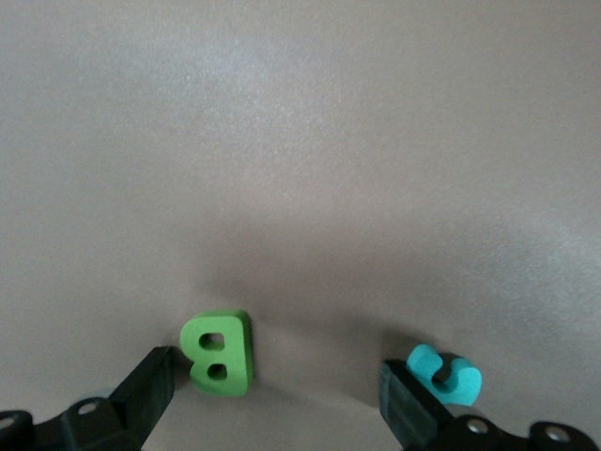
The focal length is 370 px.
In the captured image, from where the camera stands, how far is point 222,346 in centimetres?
13.7

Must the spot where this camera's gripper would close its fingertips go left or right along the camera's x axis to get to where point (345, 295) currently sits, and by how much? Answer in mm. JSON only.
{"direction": "right", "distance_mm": 26}

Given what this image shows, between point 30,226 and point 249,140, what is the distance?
3.73 inches

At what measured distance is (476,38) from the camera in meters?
0.12

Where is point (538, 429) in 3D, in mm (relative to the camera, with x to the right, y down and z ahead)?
(61, 52, 94)

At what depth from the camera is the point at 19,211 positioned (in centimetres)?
14.3

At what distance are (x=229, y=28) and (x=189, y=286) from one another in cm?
9.6

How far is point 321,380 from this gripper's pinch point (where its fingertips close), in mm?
30

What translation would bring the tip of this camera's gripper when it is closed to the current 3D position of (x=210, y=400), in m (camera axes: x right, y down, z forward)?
(-0.027, 0.007, -0.019)

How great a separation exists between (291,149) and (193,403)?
0.354 feet

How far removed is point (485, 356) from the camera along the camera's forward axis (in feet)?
0.44

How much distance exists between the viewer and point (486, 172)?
126 mm

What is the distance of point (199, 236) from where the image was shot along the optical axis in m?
0.14

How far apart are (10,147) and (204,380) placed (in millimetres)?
117

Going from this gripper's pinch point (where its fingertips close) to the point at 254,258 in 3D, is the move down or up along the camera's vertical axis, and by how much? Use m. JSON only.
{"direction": "up", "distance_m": 0.051}

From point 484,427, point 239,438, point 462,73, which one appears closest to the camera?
point 484,427

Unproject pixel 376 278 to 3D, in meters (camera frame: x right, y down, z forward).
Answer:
(0.027, 0.018, 0.134)

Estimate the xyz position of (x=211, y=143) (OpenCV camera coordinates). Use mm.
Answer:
(-34, -32, 134)

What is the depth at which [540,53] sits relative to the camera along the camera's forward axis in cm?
12.1

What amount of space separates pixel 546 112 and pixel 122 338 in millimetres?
178

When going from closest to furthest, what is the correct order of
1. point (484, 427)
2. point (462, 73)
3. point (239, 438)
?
point (484, 427)
point (462, 73)
point (239, 438)

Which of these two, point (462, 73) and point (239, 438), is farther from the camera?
point (239, 438)

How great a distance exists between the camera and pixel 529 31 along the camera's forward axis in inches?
4.74

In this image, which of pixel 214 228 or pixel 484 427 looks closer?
pixel 484 427

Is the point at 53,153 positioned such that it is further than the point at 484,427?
Yes

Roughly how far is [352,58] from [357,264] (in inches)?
2.86

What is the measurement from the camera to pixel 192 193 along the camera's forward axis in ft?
0.45
